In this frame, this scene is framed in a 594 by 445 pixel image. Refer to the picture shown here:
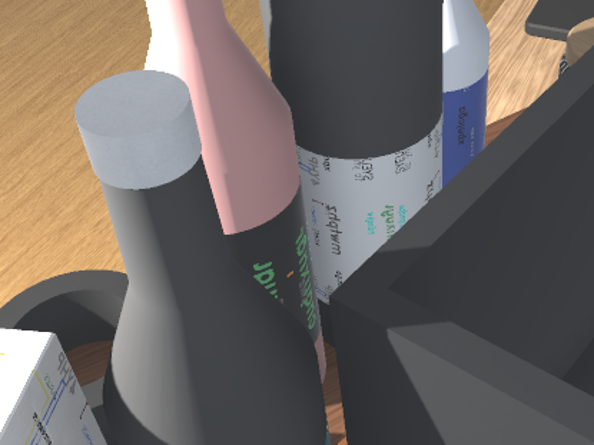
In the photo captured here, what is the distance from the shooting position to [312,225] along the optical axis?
0.49 metres

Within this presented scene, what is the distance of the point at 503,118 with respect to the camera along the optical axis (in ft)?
2.33

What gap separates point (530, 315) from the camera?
1.374 ft

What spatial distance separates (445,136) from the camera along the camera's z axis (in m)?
0.57

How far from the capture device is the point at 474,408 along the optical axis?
0.27 metres

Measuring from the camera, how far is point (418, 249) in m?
0.30

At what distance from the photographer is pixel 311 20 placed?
1.306ft

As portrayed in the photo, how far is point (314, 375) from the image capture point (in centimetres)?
30.7
